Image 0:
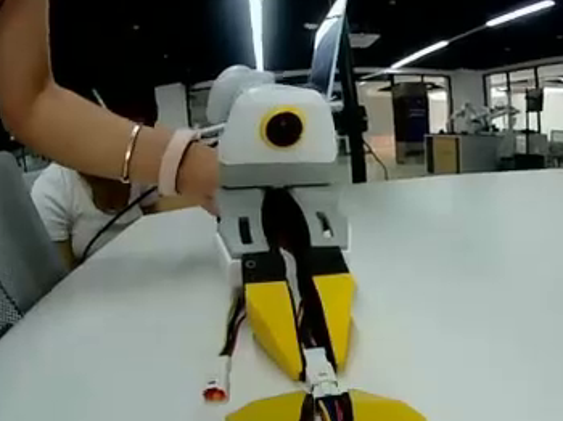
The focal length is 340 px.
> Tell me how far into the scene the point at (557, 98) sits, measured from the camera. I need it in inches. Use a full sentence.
The picture puts the point at (557, 98) at a depth of 159 inches.
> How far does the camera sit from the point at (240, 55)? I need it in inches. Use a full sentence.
Seen from the camera, the point at (240, 55) lies at a depth of 210 inches.
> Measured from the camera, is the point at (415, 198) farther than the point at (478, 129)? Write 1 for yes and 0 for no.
0
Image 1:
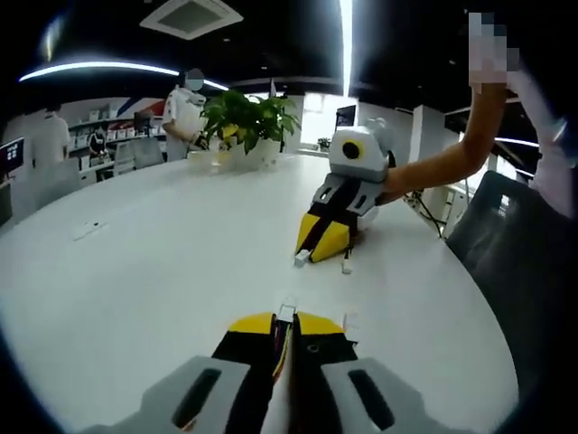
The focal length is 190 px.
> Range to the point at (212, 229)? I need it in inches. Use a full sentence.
The point at (212, 229) appears at a camera distance of 9 inches.
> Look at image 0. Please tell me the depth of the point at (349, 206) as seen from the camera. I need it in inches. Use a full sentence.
The point at (349, 206) has a depth from the camera of 19 inches.
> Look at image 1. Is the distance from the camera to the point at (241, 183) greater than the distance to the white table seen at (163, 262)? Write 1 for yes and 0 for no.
1
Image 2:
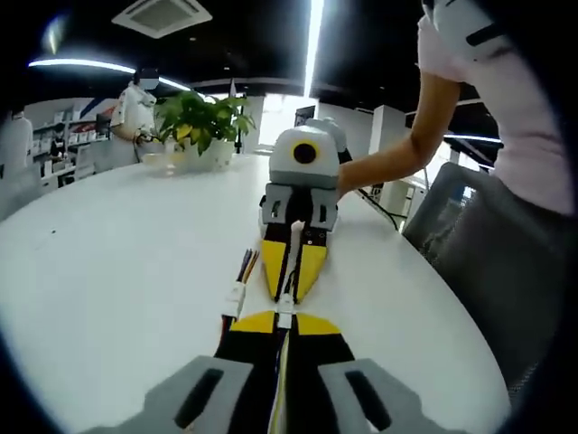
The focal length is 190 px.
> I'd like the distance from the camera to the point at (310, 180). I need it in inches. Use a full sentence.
Judging by eye, the point at (310, 180) is 8 inches from the camera.
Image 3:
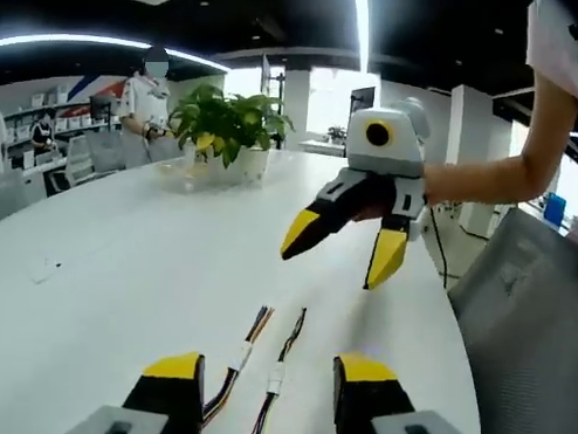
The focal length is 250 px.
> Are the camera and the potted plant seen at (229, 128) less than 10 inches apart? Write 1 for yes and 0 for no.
0
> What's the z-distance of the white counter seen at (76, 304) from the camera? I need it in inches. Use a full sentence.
The distance between the lens and the white counter seen at (76, 304) is 8 inches.
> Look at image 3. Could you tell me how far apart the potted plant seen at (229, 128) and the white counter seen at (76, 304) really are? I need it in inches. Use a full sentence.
Measured point to point, the potted plant seen at (229, 128) and the white counter seen at (76, 304) are 23 inches apart.
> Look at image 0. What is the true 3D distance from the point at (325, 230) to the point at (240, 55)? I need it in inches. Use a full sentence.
The estimated distance from the point at (240, 55) to the point at (325, 230) is 229 inches.
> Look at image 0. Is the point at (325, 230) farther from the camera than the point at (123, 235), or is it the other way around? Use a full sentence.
Of the point at (325, 230) and the point at (123, 235), the camera is farther from the point at (123, 235).
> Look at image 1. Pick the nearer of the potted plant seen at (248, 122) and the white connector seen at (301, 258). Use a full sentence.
Between the potted plant seen at (248, 122) and the white connector seen at (301, 258), the lens is nearest to the white connector.
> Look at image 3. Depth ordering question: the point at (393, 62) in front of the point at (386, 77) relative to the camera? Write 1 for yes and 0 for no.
1
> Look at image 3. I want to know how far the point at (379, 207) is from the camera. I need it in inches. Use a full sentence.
Judging by eye, the point at (379, 207) is 10 inches from the camera.
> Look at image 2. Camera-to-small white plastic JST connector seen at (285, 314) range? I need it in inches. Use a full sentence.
Judging by eye, the small white plastic JST connector seen at (285, 314) is 5 inches from the camera.
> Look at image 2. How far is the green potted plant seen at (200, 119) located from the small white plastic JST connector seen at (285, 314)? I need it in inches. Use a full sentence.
Measured point to point, the green potted plant seen at (200, 119) and the small white plastic JST connector seen at (285, 314) are 25 inches apart.
